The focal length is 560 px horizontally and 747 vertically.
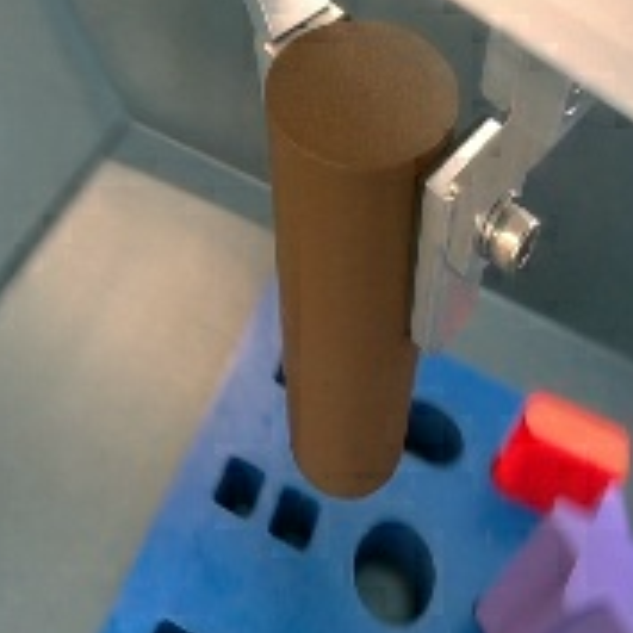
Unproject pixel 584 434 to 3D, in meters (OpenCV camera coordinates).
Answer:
(0.133, 0.044, 0.267)

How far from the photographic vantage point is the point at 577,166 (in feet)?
1.23

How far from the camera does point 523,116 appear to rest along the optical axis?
0.10 meters

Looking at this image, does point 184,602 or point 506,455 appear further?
point 506,455

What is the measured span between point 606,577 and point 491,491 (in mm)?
122

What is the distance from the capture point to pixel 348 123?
0.11 meters

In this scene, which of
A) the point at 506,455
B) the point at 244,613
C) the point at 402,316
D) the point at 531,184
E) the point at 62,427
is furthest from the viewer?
the point at 531,184

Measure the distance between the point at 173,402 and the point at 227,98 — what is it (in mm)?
193

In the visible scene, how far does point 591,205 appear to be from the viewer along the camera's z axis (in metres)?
0.38

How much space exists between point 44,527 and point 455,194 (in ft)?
1.04

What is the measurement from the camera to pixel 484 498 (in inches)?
11.97

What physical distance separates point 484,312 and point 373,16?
18.2 centimetres

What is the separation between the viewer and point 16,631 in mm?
308

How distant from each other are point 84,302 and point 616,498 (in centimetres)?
35.6

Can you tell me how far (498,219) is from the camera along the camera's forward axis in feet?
0.35

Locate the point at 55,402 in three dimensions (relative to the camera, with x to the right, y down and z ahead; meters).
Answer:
(-0.171, 0.043, 0.374)

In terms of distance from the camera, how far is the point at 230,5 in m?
0.42

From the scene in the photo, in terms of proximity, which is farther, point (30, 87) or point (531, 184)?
point (30, 87)

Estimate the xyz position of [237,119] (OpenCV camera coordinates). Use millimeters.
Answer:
(-63, -119, 463)

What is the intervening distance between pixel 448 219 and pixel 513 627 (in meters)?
0.18

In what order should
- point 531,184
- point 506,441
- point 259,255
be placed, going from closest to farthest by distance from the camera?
point 506,441 < point 531,184 < point 259,255

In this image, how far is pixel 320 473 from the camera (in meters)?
0.17

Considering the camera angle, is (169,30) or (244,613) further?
(169,30)
